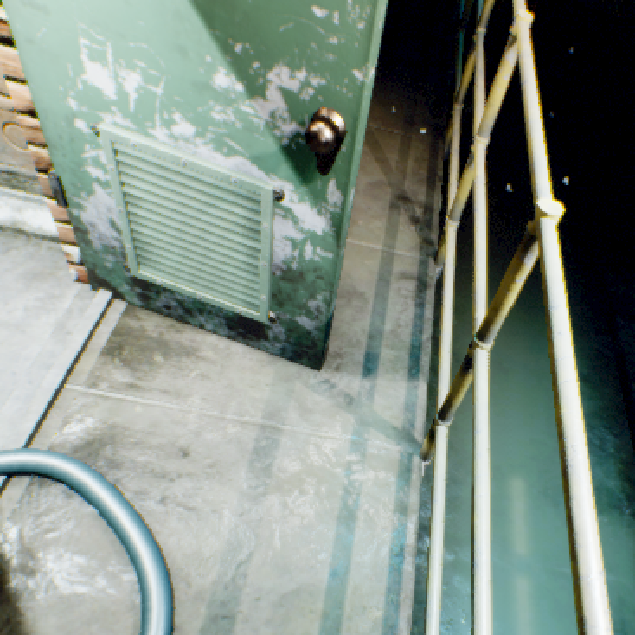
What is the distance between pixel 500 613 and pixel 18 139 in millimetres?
3185

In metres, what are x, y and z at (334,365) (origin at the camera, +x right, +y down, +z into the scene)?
(0.09, 0.23, 2.53)

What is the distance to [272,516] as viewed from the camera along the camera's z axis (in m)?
2.02

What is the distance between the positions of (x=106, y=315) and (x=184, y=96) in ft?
3.74

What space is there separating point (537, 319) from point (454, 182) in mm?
1721

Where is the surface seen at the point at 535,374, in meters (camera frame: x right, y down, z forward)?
(1.63, 0.43, 3.92)

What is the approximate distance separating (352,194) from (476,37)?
2.14 meters

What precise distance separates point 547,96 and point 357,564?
664 centimetres

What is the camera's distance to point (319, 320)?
2.27m

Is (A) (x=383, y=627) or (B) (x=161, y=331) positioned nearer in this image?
(A) (x=383, y=627)

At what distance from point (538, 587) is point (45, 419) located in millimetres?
2590

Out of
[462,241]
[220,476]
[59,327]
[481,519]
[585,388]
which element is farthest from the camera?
[462,241]

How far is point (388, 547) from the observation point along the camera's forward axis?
196cm

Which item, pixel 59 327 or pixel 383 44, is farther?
pixel 383 44

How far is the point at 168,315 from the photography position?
103 inches

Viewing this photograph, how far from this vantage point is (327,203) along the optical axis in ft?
6.16

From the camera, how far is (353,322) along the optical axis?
8.96ft

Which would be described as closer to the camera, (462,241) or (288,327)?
(288,327)

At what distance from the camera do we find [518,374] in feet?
12.8

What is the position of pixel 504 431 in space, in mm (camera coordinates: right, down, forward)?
(1272, 778, 3541)

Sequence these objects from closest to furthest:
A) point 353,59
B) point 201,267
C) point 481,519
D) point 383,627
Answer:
1. point 481,519
2. point 353,59
3. point 383,627
4. point 201,267

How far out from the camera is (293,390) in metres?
2.42

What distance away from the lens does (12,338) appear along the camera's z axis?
247cm
